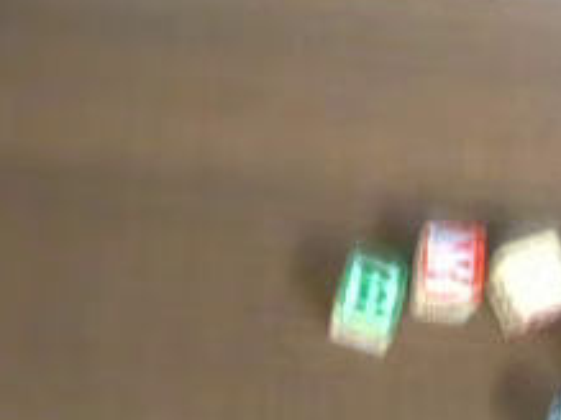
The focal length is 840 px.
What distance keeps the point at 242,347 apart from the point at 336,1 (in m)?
0.220

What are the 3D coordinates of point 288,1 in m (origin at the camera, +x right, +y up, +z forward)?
(0.004, 0.124, 0.511)

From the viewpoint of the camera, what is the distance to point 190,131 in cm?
47.4

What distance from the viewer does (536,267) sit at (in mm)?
411

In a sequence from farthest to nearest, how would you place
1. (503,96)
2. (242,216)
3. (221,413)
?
(503,96) > (242,216) > (221,413)

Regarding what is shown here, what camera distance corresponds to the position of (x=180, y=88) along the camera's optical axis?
48.5 cm

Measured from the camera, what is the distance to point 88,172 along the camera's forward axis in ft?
1.518

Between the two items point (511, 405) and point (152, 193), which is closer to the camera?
point (511, 405)

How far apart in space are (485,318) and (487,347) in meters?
0.015

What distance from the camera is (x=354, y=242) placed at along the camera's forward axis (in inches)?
17.63

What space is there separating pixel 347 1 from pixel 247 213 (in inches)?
5.94

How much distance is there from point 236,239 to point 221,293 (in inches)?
1.24

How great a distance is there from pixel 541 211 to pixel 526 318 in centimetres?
6.7

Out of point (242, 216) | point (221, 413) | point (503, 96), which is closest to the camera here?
point (221, 413)

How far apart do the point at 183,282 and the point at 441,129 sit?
6.67 inches

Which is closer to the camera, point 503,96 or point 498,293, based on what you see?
point 498,293

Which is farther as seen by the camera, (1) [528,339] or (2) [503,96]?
(2) [503,96]

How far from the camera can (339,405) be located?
1.349 ft

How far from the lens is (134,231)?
1.471 ft

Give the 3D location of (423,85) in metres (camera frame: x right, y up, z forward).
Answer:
(0.082, 0.071, 0.489)

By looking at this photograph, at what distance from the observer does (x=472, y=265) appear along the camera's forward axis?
410mm

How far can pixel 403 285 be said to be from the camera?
15.88 inches

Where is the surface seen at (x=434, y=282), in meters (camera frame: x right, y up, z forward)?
(0.075, -0.036, 0.408)
